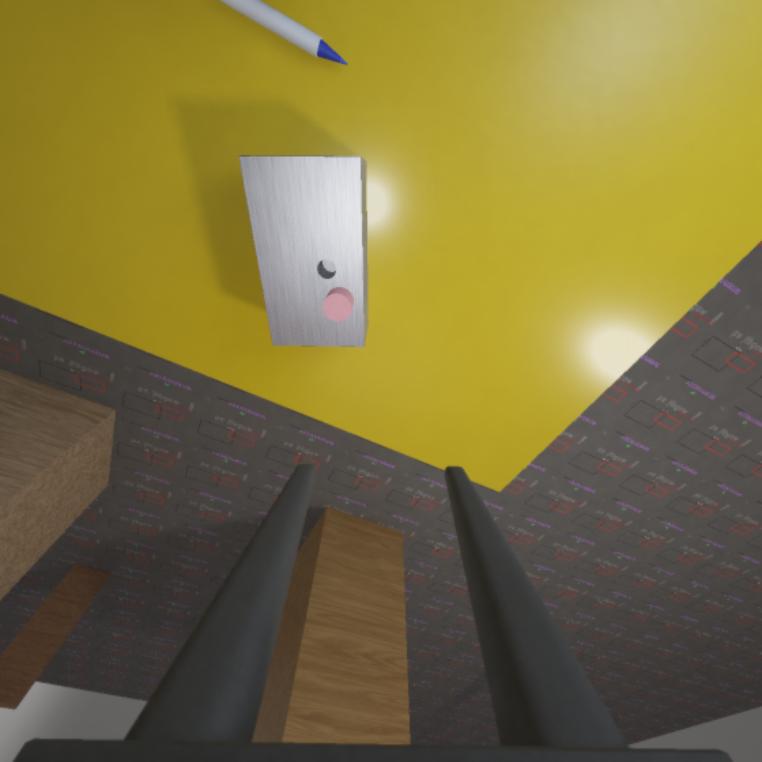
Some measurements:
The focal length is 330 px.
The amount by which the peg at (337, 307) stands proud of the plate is 2.0 cm.
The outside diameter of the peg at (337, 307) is 2.5 cm.
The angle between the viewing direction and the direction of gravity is 31°.
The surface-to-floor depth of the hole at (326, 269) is 2.7 cm.
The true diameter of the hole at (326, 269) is 1.7 cm.
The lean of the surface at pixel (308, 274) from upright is 90°.
